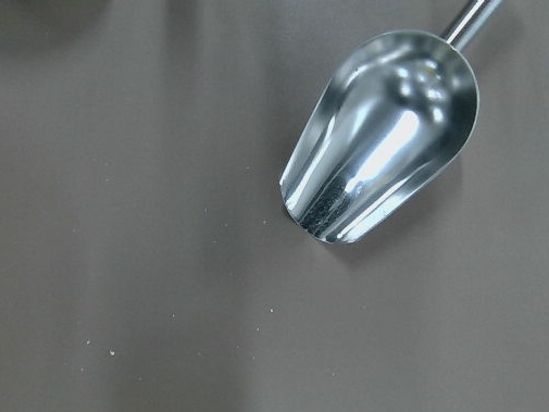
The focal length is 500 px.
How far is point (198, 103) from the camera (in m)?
0.374
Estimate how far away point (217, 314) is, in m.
0.359
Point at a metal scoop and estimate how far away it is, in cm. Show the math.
Location: (379, 136)
Edges: (291, 217), (476, 32)
Span in pixels = sqrt((476 - 291)^2 + (217 - 32)^2) = 262 px
Actual span ≈ 17.0 cm
Distance from the camera = focal length * actual span / span in pixels = 500 * 17.0 / 262 = 32.4 cm
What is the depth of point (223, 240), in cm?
36.4
